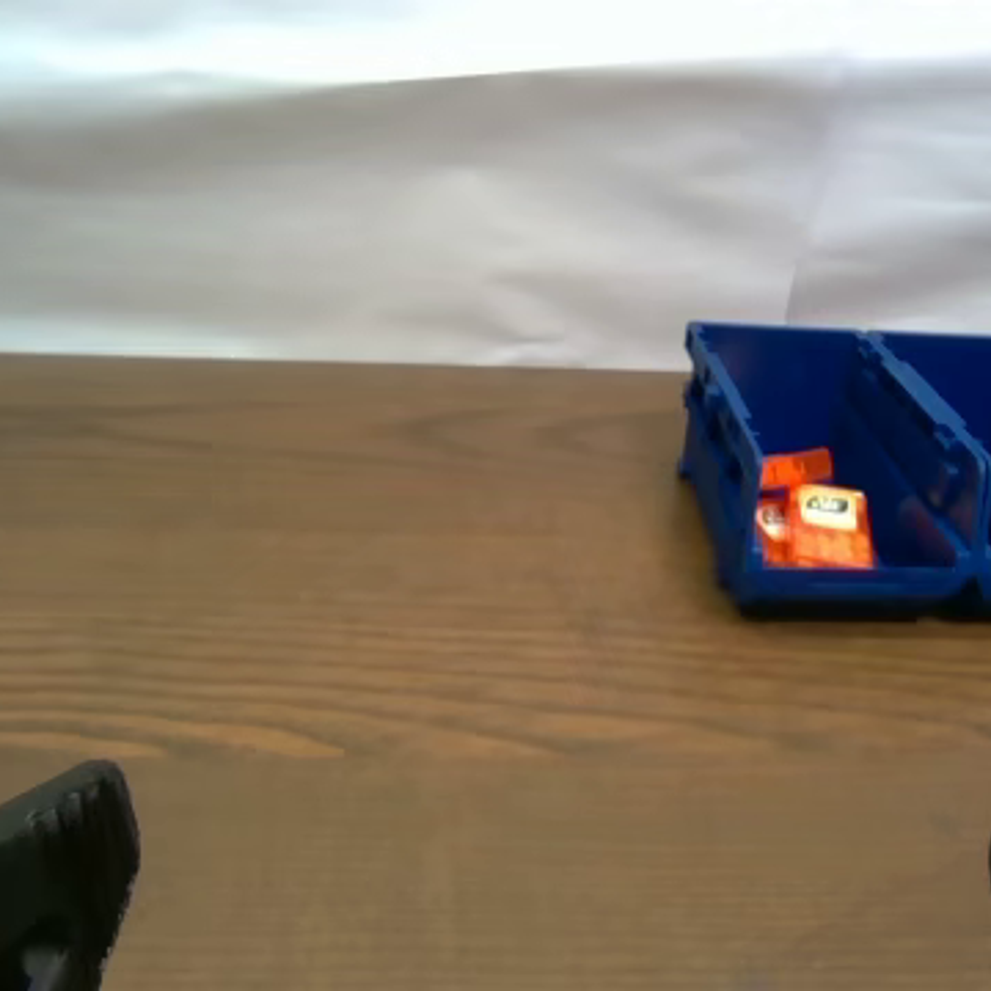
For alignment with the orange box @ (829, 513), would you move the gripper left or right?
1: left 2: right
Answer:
2
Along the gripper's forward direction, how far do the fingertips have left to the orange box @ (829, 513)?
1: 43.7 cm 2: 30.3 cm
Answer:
2
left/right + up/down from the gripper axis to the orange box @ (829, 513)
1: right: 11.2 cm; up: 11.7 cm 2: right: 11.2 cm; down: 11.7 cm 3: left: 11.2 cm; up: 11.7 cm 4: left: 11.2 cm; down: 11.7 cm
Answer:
2
